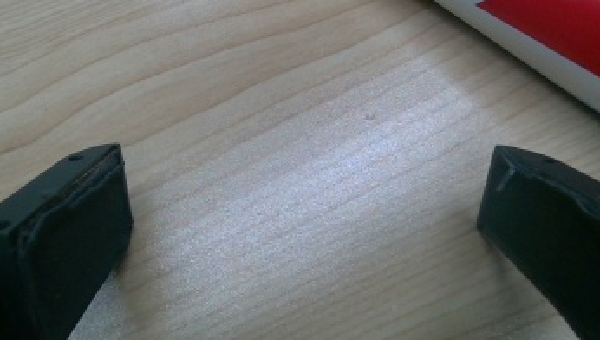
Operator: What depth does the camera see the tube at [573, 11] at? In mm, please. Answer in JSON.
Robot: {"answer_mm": 100}
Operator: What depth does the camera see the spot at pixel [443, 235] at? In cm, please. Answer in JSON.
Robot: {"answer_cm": 10.2}
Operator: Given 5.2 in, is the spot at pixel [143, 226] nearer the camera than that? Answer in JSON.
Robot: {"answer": true}
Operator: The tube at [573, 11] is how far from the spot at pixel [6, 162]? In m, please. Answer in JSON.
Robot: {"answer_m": 0.158}
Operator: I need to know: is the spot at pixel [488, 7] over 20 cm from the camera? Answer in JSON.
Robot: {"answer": false}
